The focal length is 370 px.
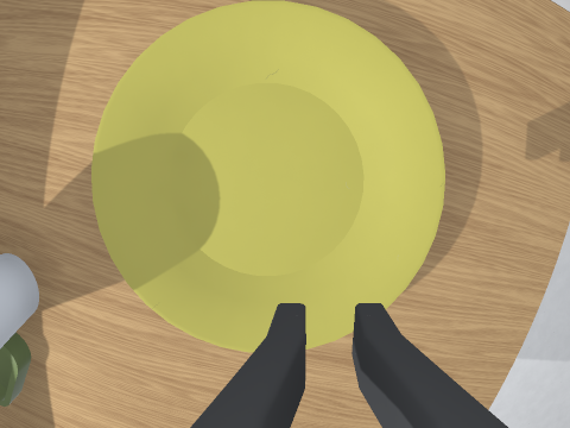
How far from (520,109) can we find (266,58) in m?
0.171

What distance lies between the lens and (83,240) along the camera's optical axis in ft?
0.752

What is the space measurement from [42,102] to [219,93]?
13.0 centimetres

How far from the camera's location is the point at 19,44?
202 millimetres

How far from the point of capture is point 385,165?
0.209 meters

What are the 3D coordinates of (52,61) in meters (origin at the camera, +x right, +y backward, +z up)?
(-0.160, -0.205, 0.104)

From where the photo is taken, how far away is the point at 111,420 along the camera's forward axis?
10.26 inches

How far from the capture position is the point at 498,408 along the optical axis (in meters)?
1.189

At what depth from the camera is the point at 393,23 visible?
0.656ft

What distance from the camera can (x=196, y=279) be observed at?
0.223 meters

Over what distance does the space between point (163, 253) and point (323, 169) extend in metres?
0.109

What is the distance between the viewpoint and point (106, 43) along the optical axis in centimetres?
20.3

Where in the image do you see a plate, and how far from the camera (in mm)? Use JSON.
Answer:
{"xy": [267, 172], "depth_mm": 215}

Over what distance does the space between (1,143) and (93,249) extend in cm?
11.0

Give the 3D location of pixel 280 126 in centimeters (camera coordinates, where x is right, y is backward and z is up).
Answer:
(-0.3, -21.0, 5.0)
